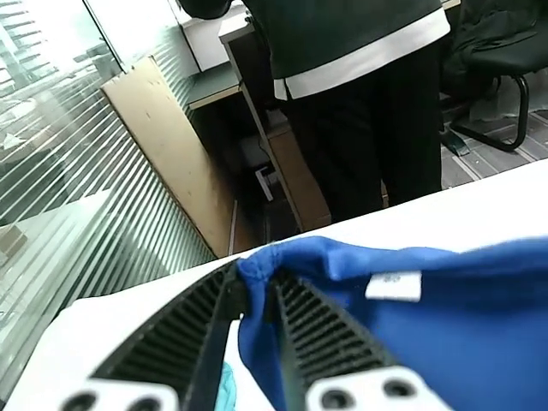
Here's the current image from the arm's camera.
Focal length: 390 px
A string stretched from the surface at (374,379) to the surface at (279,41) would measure 79.5 centimetres.
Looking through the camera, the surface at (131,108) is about 122.0 centimetres away.
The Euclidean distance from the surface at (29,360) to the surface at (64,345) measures 8.6 centimetres.
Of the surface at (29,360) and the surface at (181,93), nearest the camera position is the surface at (29,360).
